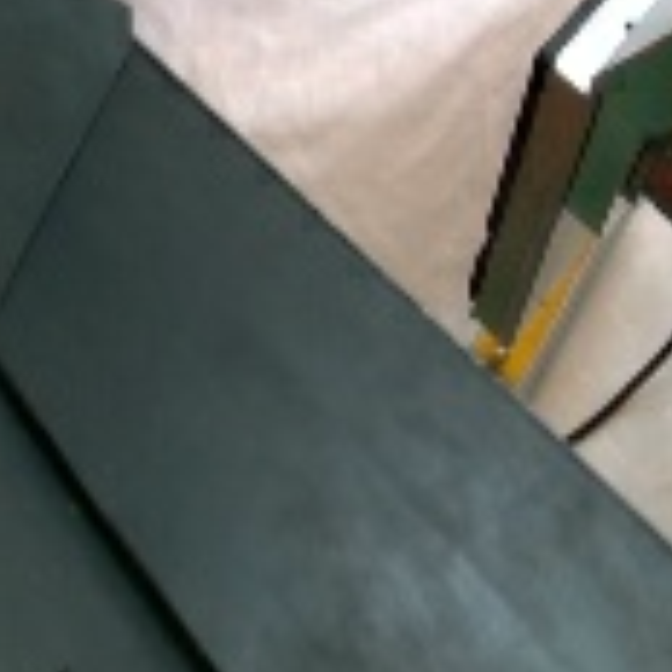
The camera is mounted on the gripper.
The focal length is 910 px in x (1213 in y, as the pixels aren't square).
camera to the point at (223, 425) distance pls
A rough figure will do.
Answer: That's 48 cm.
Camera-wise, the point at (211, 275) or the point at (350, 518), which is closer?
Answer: I'd say the point at (350, 518).
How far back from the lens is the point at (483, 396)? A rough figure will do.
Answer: Looks like 51 cm.
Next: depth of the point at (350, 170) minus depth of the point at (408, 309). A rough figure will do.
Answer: That's about 9 cm.
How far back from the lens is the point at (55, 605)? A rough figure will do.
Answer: Somewhere near 39 cm.
